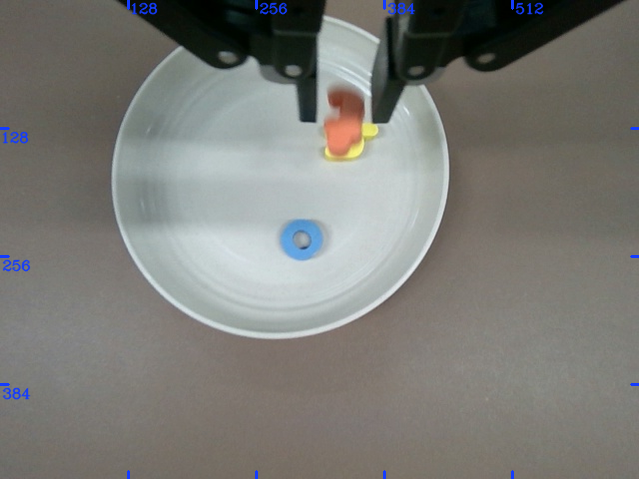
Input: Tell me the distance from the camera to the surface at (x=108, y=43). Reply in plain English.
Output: Seen from the camera, the surface at (x=108, y=43) lies at a depth of 27cm.
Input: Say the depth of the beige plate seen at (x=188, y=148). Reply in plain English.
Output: The distance from the camera to the beige plate seen at (x=188, y=148) is 25cm.
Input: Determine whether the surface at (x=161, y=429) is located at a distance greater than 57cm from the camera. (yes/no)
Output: no
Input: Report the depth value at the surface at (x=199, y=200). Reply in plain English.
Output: From the lens, the surface at (x=199, y=200) is about 25cm away.
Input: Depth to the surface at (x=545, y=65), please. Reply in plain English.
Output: The surface at (x=545, y=65) lies at roughly 25cm from the camera.
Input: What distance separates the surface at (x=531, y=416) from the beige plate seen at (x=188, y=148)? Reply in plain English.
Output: From the surface at (x=531, y=416) to the beige plate seen at (x=188, y=148) it is 27cm.
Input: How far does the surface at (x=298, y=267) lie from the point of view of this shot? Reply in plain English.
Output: Along the camera's viewing axis, the surface at (x=298, y=267) is 24cm out.
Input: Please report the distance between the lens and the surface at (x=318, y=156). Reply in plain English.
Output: From where the picture was taken, the surface at (x=318, y=156) is about 25cm away.
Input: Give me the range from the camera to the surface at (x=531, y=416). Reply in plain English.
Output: The distance from the camera to the surface at (x=531, y=416) is 22cm.
